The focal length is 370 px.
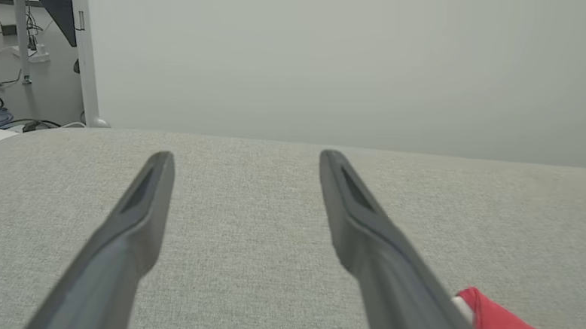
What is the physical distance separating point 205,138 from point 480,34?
1.660 feet

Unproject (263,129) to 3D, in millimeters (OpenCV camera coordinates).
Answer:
(-60, -71, 732)

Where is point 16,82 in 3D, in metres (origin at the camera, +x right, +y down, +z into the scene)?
(-1.149, -0.341, 1.341)

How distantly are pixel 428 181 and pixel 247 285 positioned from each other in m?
0.259

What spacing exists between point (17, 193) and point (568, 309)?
1.552 feet

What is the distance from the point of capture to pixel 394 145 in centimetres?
77.2

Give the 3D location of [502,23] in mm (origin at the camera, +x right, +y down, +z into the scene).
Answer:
(348, -238, 656)

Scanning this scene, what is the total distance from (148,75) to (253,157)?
35.3cm

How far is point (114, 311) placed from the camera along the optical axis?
0.065 m

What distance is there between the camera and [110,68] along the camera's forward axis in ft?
2.098

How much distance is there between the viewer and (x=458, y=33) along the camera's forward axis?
0.658 meters

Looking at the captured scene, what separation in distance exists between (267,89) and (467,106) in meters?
0.375

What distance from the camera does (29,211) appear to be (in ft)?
0.970

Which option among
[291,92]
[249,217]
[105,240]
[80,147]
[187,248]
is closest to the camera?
[105,240]

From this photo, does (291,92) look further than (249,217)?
Yes

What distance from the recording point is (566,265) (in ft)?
1.158

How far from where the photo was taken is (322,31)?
0.634 metres

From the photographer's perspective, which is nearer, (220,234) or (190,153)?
(220,234)

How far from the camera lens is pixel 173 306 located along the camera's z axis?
0.247 meters

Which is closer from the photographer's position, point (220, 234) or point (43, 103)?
point (220, 234)

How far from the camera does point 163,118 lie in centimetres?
70.4

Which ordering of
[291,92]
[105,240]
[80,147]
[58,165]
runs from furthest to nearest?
[291,92] > [80,147] > [58,165] > [105,240]
